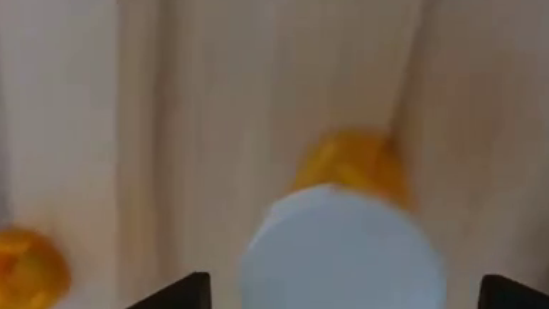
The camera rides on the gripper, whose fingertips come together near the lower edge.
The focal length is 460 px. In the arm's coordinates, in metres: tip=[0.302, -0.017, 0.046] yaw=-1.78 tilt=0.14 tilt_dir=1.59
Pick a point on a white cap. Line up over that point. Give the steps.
White cap: at (343, 298)
Where the gripper would land: (355, 299)
Gap right in the picture ≈ -0.002 m
Gap up in the picture ≈ 0.006 m
Picture right, in the arm's axes = (cos(yaw), sin(yaw)) = (cos(-1.78), sin(-1.78)) = (-0.208, -0.978)
Picture up, in the arm's axes = (-sin(yaw), cos(yaw)) = (0.978, -0.208)
Move = gap right × picture right + gap up × picture up = -0.002 × (-0.208, -0.978) + 0.006 × (0.978, -0.208) = (0.006, 0.001) m
New position = tip + move = (0.302, -0.017) + (0.006, 0.001) = (0.308, -0.016) m
Distance to move = √(0.006² + 0.001²) = 0.006 m
Lined up before the move (within 0.02 m)? 0.006 < 0.02, so yes
